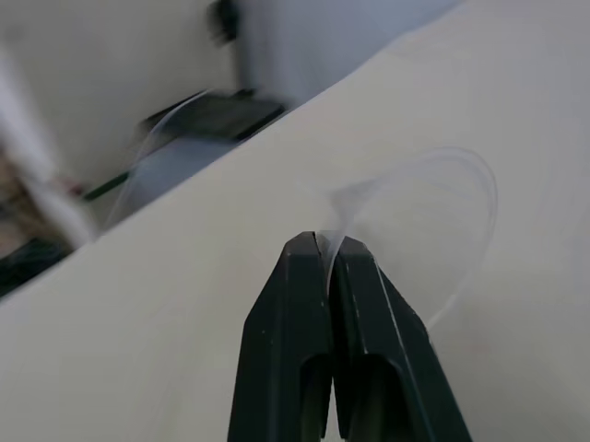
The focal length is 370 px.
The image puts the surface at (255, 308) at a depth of 7 cm.
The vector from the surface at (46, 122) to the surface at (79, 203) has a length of 19 cm.
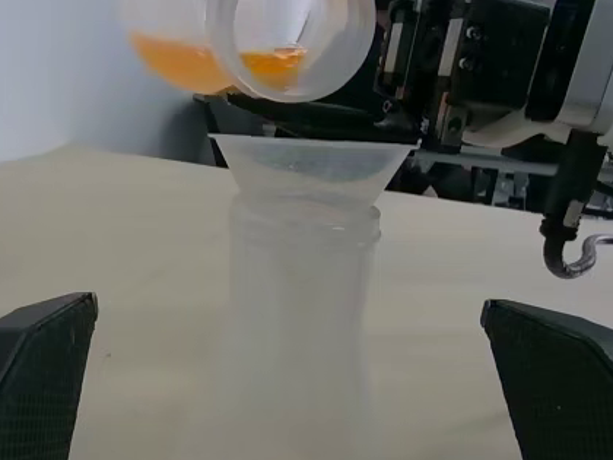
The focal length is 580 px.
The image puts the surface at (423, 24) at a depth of 21 cm.
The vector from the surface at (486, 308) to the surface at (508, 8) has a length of 13 cm.
